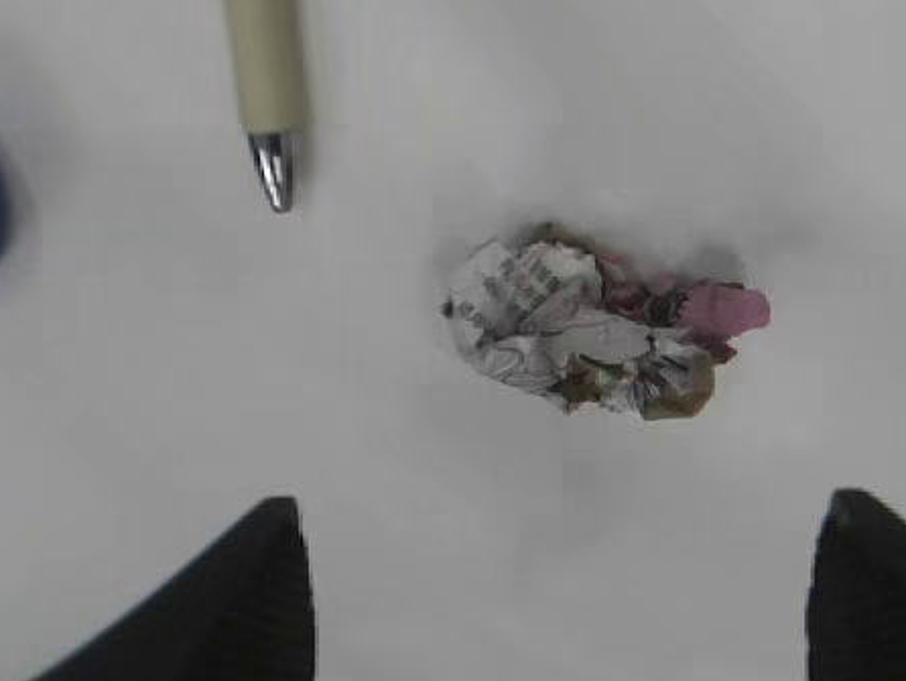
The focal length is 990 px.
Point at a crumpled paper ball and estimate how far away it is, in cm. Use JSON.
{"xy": [596, 326], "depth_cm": 19.3}
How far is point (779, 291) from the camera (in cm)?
20.8
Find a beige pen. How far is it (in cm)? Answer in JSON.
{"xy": [254, 39], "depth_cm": 18.6}
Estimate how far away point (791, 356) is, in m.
0.212
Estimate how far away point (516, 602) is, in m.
0.230
